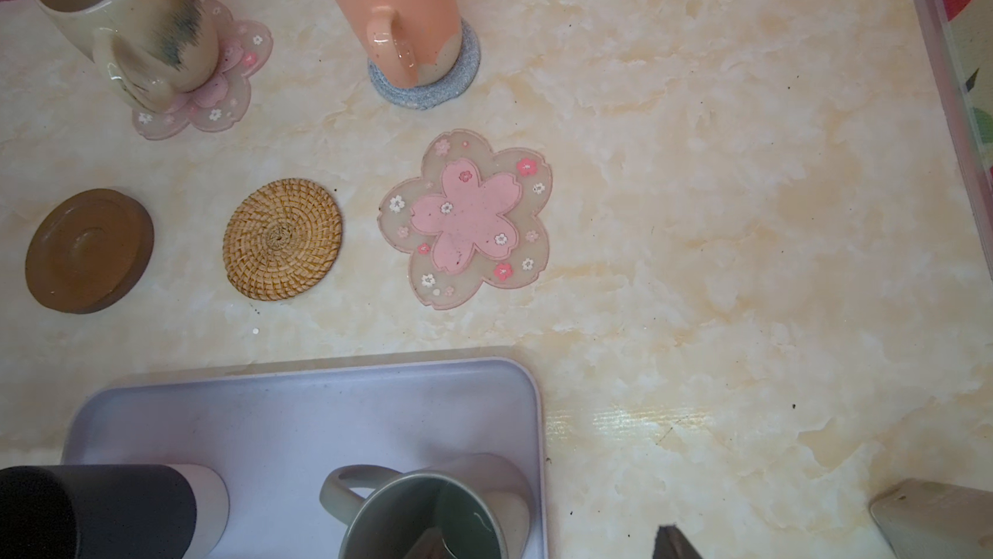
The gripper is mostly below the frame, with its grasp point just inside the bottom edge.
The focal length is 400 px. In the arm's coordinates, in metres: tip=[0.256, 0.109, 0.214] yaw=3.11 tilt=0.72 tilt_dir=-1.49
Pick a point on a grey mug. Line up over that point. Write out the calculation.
Grey mug: pixel (383, 525)
Where the gripper would land: (574, 471)
Gap right in the image ≈ -0.097 m
Gap up in the image ≈ -0.018 m
Image right, in the arm's axes = (cos(yaw), sin(yaw)) = (cos(3.11), sin(3.11)) = (-1.000, 0.032)
Image up, in the arm's axes = (-sin(yaw), cos(yaw)) = (-0.032, -1.000)
Move = gap right × image right + gap up × image up = -0.097 × (-1.000, 0.032) + (-0.018) × (-0.032, -1.000) = (0.098, 0.015) m
Target = tip + move = (0.256, 0.109) + (0.098, 0.015) = (0.354, 0.124) m
Length of the move = √(0.098² + 0.015²) = 0.099 m
Lined up already (within 0.02 m)? 0.099 ≥ 0.02, so no
